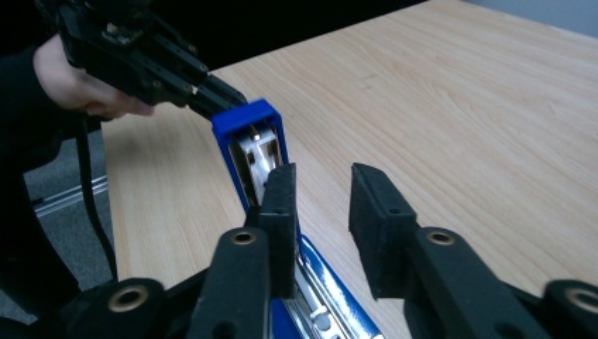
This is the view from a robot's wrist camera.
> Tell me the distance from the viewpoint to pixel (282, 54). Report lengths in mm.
approximately 453 millimetres
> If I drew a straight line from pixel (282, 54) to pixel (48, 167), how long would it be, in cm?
approximately 137.7 centimetres
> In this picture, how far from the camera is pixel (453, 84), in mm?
approximately 353 millimetres
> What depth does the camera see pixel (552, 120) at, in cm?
approximately 29.2 centimetres
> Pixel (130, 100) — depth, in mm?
approximately 240 millimetres
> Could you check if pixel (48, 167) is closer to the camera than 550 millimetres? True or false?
false
